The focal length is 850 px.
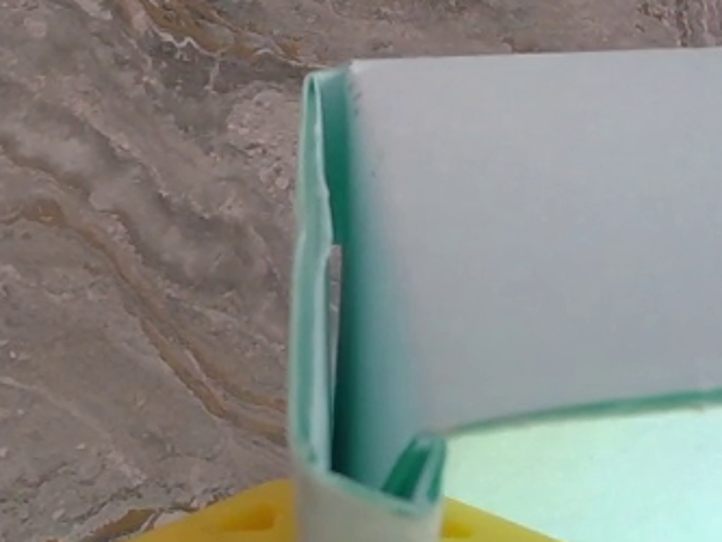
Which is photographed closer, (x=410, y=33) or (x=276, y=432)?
(x=276, y=432)

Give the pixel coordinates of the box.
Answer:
(671,211)

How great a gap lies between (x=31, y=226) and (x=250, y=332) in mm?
62

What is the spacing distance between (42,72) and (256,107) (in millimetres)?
61

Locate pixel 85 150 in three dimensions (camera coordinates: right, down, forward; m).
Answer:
(-0.074, -0.032, 0.225)

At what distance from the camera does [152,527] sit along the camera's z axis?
200mm

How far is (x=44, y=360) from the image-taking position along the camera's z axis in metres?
0.204

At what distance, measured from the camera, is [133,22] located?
245 millimetres

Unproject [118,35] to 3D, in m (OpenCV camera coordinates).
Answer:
(-0.071, -0.068, 0.241)

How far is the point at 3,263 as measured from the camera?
20.8cm

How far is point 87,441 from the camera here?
201 mm

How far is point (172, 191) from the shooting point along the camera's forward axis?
23.1cm

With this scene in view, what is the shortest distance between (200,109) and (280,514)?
0.588 feet

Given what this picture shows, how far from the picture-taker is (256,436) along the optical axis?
216 mm

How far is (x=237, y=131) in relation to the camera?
0.803 ft

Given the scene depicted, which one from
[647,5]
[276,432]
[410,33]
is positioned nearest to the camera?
[276,432]

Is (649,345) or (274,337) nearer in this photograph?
(649,345)

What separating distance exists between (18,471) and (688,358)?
0.164m
